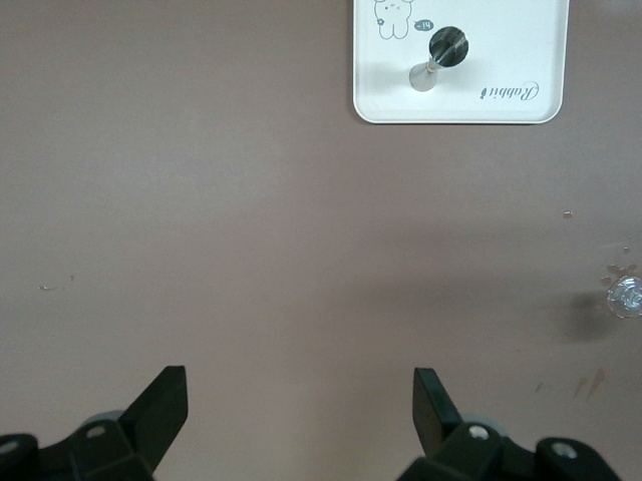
From the camera's viewpoint, the closer of the spot at x=166, y=466 and the bottle at x=438, y=55 is the bottle at x=438, y=55.
The spot at x=315, y=38 and the bottle at x=438, y=55 sit about 19.8cm from each other.
Straight-line distance, the spot at x=246, y=344 to the spot at x=191, y=273: 14.2cm.
The Euclidean distance from the spot at x=599, y=152 to the spot at x=339, y=323 measures 47.8cm.
Relative to the camera, the spot at x=599, y=152 sits at a depth of 58.9cm.
The depth of the spot at x=191, y=273 is 60.4cm.
The z-distance from the camera to the spot at x=339, y=323 is 61.7cm.
